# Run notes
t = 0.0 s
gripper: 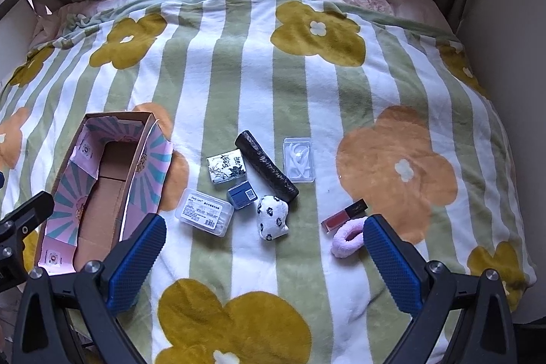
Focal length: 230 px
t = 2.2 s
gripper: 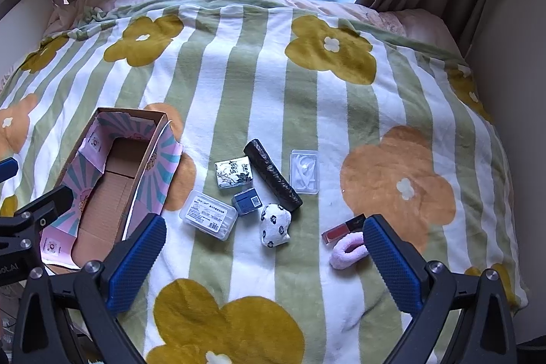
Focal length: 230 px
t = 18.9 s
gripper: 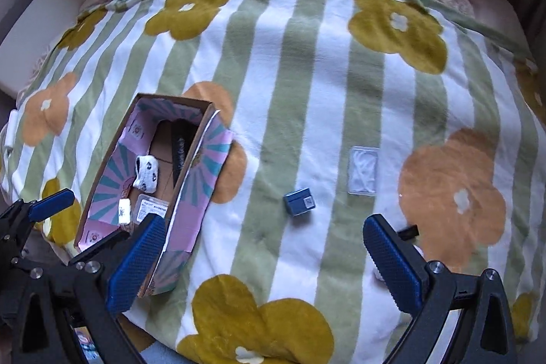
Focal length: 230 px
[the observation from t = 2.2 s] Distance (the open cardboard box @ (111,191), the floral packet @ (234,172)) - 25.6cm
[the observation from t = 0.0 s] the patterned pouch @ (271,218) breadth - 4.6cm
